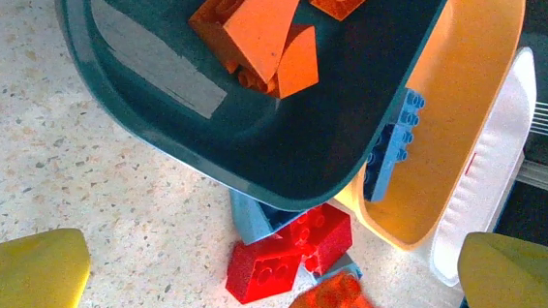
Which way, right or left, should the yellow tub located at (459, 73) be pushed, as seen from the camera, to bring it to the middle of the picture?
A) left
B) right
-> A
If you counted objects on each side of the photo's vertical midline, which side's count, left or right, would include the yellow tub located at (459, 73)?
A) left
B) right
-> B
